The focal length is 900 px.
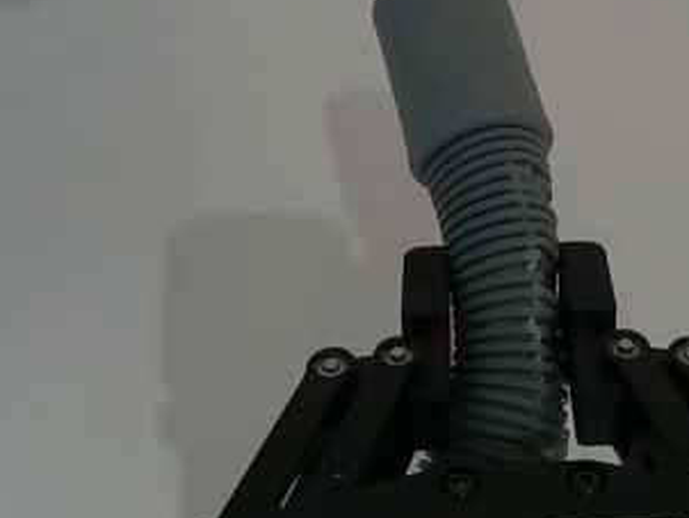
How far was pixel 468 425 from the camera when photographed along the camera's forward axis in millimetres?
153

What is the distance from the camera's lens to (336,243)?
0.28 meters

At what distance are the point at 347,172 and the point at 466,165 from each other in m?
0.13

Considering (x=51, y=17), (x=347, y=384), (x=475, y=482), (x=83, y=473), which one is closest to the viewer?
(x=475, y=482)

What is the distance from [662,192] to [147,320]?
0.560 ft

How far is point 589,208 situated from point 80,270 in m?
0.16

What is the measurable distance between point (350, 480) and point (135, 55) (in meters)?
0.21

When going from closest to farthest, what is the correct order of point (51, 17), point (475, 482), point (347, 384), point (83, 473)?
point (475, 482) → point (347, 384) → point (83, 473) → point (51, 17)

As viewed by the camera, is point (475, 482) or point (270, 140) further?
point (270, 140)

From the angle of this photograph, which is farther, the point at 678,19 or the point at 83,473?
the point at 678,19

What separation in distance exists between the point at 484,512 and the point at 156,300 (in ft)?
0.57

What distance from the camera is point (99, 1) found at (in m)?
0.32

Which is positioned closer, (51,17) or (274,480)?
(274,480)

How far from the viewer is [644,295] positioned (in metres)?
0.27

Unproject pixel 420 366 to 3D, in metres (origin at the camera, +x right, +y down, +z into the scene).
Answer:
(0.013, 0.018, 0.152)

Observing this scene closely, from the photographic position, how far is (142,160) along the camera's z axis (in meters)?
0.29

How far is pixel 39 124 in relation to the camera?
11.74 inches

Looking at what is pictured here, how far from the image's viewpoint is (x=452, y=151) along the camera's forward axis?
0.16 metres

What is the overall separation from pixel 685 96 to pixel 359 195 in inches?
5.15

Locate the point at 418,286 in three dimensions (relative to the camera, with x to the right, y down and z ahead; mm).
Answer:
(14, 5, 160)

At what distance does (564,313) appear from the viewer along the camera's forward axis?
15.5 cm

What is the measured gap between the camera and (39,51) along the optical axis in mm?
311

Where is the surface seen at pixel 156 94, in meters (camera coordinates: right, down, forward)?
(-0.061, -0.055, 0.303)
